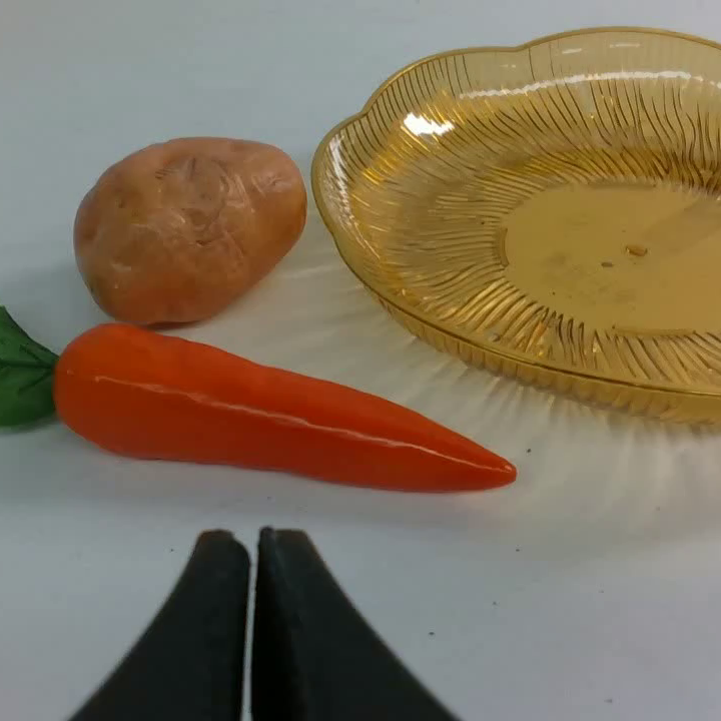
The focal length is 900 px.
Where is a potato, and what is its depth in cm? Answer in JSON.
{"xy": [193, 211], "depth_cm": 31.3}
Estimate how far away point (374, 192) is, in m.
0.368
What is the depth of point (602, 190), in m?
0.387
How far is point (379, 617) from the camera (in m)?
0.244
